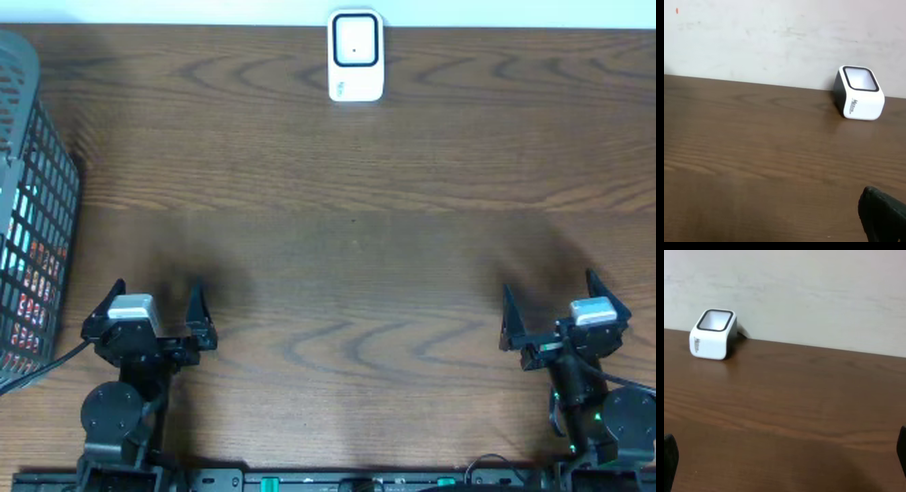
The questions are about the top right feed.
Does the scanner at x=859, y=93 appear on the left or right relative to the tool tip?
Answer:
Right
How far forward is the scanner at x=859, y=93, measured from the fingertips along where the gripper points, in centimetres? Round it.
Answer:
Approximately 37 centimetres
